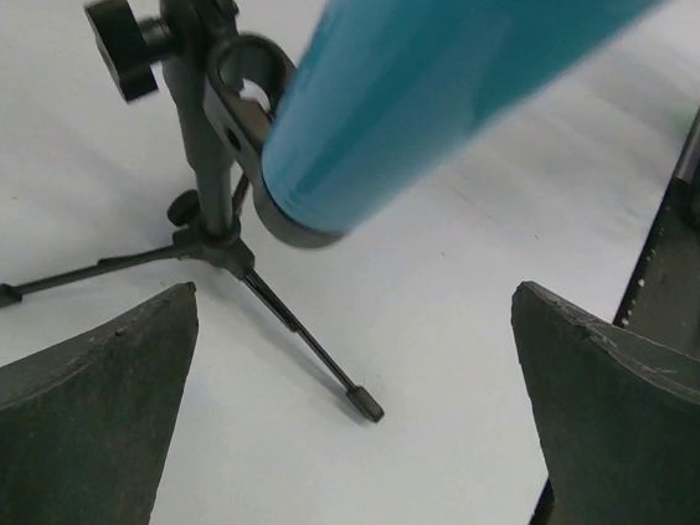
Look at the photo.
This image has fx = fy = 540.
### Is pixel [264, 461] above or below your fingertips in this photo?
below

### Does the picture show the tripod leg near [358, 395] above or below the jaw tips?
below

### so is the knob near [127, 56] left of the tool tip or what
yes

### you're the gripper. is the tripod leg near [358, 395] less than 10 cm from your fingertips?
no

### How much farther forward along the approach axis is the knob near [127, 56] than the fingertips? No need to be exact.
3 cm

